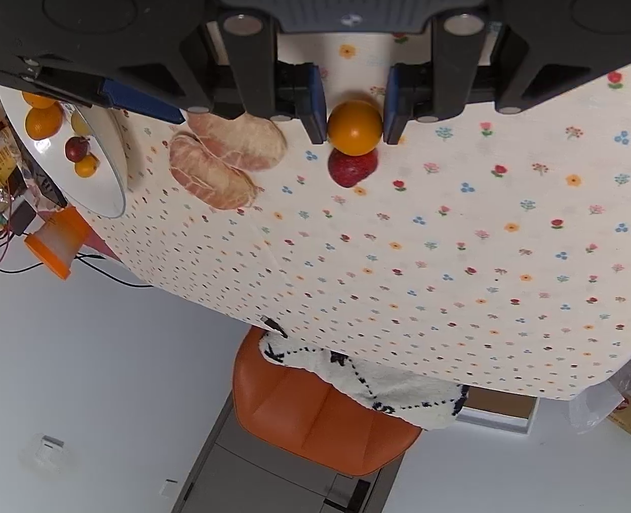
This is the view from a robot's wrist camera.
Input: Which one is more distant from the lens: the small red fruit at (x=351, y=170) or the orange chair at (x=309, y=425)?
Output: orange chair
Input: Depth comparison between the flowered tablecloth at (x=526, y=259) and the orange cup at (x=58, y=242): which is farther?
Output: orange cup
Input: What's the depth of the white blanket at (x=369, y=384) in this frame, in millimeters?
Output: 782
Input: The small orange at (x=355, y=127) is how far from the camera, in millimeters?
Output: 146
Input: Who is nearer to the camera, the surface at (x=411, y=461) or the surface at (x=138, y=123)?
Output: surface at (x=138, y=123)
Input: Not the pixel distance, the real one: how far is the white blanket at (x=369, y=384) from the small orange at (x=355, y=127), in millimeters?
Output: 724
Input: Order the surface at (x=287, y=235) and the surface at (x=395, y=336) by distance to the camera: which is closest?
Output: surface at (x=287, y=235)
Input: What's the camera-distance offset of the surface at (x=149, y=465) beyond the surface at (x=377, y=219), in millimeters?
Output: 1104
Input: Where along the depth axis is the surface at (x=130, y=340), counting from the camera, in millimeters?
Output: 1226
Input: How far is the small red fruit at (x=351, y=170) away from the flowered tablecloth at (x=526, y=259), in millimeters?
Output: 119
